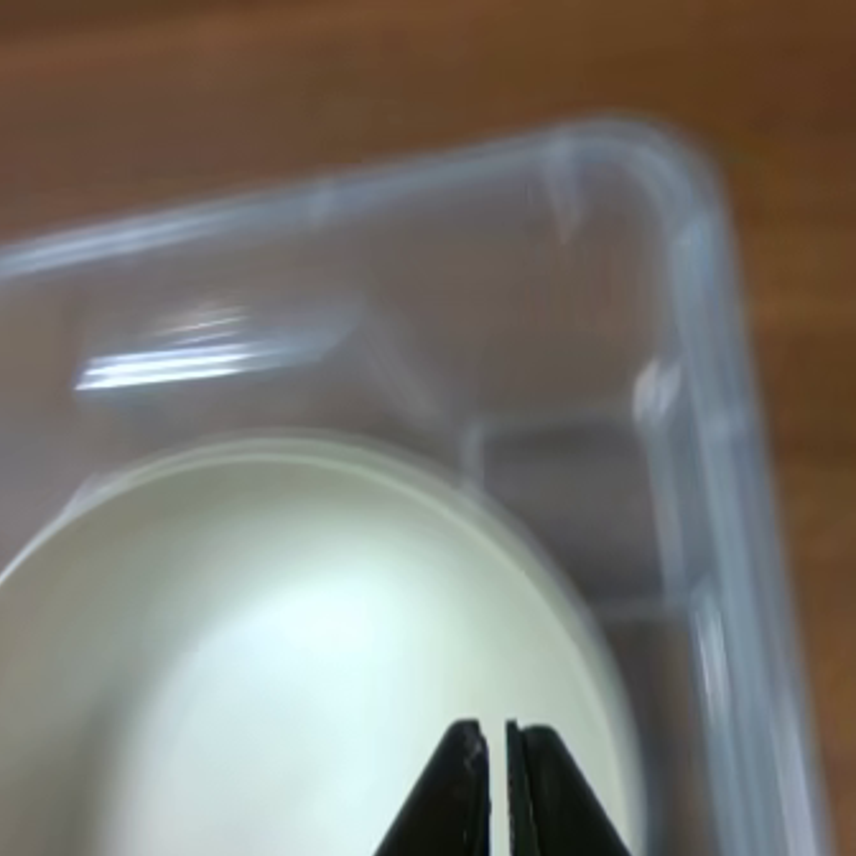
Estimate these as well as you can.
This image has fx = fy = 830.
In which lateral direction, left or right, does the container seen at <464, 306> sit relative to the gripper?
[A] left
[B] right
A
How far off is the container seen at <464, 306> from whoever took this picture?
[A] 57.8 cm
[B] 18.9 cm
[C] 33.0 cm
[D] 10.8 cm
C
